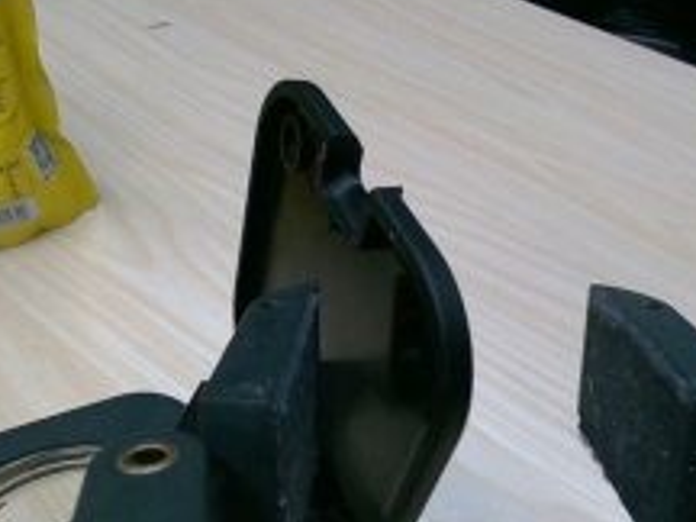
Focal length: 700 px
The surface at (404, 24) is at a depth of 19.4 inches.
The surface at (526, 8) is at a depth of 20.4 inches.
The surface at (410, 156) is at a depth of 14.9 inches.
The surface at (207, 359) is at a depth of 11.0 inches.
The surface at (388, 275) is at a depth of 3.8 inches.
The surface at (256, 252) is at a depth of 5.7 inches.
